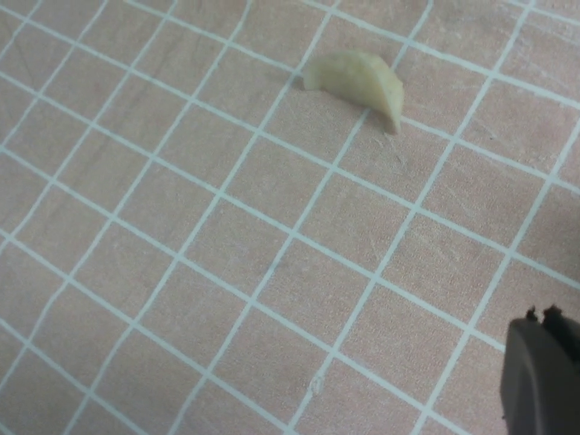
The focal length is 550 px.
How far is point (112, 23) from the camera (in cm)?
35.1
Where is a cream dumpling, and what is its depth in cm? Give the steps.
Location: (356, 81)
Edges: (312, 58), (403, 104)
Span in pixels = √((403 − 312)² + (104 − 58)²) = 102 px
True span ≈ 5.3 cm
Distance = focal length × true span / span in pixels = 550 × 5.3 / 102 = 28.6 cm
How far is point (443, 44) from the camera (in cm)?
29.1
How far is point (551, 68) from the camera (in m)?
0.273
